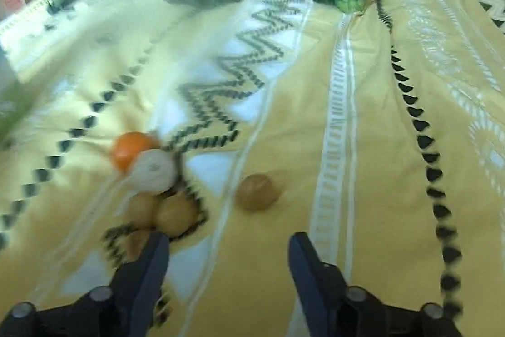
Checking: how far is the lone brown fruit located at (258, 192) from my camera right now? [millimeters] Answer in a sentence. In this image, the depth of the lone brown fruit located at (258, 192) is roughly 168 mm.
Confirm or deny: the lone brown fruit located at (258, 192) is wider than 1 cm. yes
